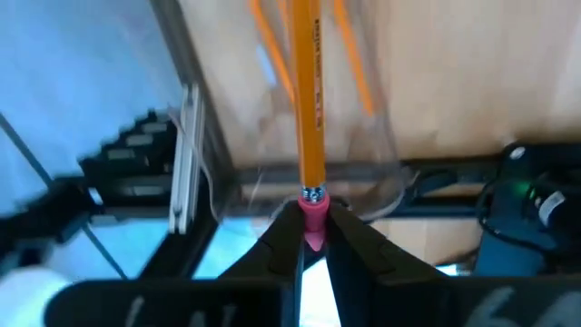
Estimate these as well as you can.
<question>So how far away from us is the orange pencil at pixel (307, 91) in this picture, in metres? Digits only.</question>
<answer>0.078</answer>
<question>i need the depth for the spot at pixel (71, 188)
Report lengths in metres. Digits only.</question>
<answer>0.415</answer>
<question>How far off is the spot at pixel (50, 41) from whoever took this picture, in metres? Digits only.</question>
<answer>0.349</answer>
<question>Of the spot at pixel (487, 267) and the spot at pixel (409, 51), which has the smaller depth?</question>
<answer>spot at pixel (409, 51)</answer>
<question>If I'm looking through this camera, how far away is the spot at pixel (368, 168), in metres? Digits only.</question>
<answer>0.327</answer>
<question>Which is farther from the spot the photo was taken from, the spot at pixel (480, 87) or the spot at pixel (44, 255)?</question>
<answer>spot at pixel (44, 255)</answer>
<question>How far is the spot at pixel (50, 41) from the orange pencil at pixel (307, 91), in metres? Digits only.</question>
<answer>0.416</answer>
